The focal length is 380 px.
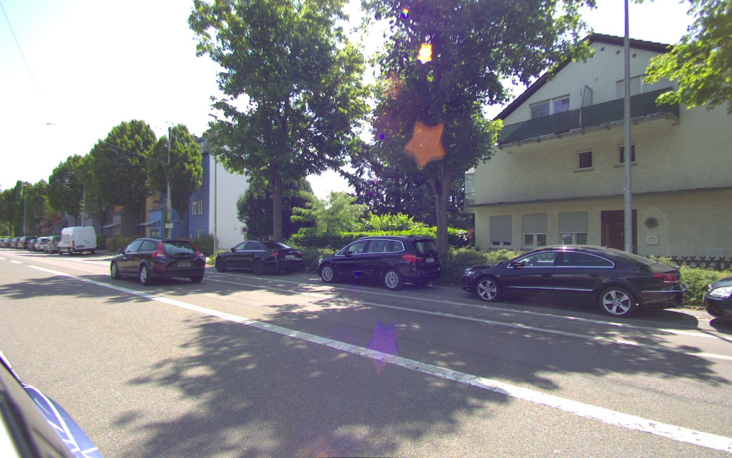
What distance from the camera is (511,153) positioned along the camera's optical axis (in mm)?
19716

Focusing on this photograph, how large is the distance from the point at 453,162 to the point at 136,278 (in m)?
10.7

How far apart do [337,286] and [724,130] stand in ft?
48.9

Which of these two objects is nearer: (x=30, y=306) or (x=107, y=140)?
(x=30, y=306)

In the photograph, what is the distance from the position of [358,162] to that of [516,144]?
833 inches

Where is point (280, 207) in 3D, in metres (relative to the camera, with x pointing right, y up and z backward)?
(-4.31, 1.05, -20.53)

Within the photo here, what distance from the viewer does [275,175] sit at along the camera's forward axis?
19.8 meters

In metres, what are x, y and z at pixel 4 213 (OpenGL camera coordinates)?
(-69.80, 2.69, -74.49)

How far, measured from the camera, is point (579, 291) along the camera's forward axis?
807 centimetres

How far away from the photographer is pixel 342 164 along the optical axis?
20.9 m

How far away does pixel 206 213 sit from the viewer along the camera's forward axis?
116 ft

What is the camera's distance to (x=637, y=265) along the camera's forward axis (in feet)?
25.0

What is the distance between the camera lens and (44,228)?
69.5 metres

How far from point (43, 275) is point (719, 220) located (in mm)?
25024

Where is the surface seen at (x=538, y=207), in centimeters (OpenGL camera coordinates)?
(877, 97, -1867)

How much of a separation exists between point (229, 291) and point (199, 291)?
0.77 metres

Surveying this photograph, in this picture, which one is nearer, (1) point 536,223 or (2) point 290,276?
(2) point 290,276

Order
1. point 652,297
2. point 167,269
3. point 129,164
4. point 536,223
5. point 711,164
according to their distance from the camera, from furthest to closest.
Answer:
point 129,164, point 536,223, point 711,164, point 167,269, point 652,297

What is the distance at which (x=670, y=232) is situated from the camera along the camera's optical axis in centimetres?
1481

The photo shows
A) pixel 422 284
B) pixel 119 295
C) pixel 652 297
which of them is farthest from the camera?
pixel 422 284

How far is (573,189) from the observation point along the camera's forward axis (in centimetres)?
1748

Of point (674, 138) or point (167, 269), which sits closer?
point (167, 269)

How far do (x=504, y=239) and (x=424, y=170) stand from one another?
896cm
